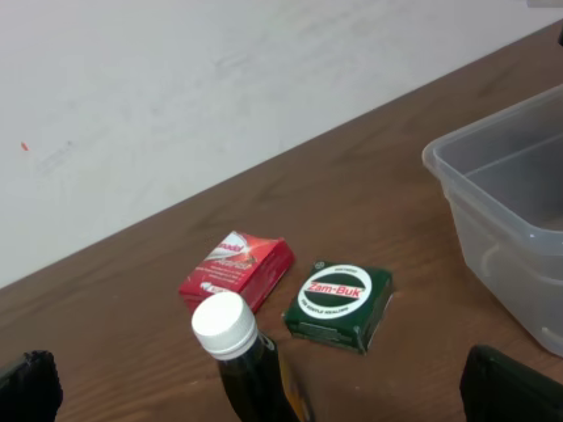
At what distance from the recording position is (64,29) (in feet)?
1.690

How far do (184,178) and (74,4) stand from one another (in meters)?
0.263

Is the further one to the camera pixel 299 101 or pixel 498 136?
pixel 299 101

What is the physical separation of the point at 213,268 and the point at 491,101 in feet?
1.280

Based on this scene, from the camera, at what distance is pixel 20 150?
22.04 inches

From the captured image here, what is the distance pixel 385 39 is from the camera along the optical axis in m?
0.609

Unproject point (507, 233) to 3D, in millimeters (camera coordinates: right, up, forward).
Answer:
(113, -12, 222)

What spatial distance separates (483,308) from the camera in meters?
0.299

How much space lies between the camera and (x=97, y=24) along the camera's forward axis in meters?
0.521

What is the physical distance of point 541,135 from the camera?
312 millimetres

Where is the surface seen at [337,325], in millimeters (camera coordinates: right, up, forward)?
(39, -80, 299)

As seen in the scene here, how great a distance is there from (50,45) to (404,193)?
46.5 centimetres

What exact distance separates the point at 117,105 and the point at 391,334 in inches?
18.06

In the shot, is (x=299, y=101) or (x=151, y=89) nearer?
(x=151, y=89)

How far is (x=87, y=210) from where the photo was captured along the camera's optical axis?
2.019ft

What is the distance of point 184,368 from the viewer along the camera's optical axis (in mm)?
350

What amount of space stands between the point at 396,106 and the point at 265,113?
0.187m

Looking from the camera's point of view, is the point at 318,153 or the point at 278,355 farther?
the point at 318,153

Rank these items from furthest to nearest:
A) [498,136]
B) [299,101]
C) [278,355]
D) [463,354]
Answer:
[299,101], [498,136], [463,354], [278,355]

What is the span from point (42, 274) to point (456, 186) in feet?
1.945

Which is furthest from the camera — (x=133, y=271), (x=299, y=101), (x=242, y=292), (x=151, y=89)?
(x=299, y=101)

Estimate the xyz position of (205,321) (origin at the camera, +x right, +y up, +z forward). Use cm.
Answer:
(-3.9, -5.6, 21.2)

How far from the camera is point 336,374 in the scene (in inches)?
11.66
